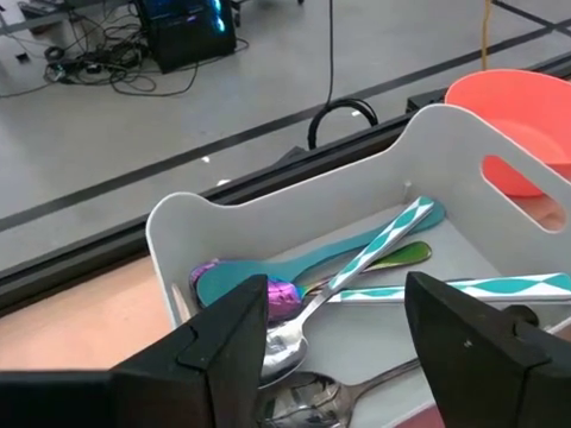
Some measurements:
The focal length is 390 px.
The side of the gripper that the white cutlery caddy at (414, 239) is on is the right.
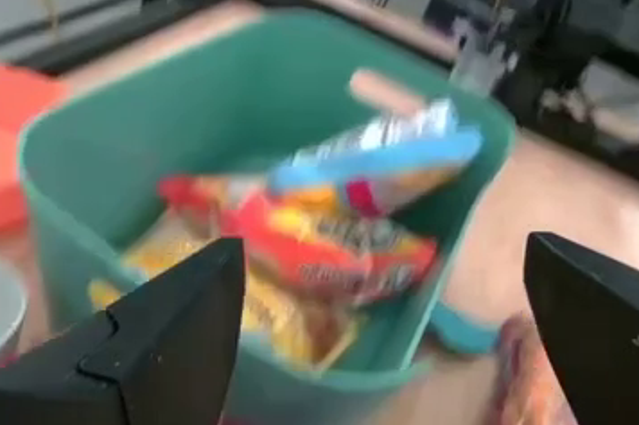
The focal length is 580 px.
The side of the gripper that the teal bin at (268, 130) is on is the left.
